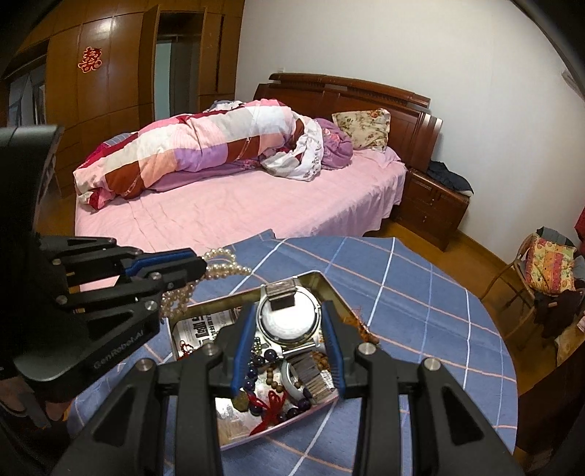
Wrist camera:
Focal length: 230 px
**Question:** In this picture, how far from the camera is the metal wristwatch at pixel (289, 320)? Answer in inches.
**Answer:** 4.5 inches

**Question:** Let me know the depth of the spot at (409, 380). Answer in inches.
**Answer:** 2.4 inches

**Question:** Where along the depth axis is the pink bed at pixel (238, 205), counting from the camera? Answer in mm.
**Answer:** 745 millimetres

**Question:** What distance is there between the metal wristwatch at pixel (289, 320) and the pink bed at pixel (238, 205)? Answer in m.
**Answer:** 0.678 metres

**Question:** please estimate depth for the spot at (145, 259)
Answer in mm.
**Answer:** 129 millimetres

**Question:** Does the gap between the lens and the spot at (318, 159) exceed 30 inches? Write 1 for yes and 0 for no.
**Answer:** 1

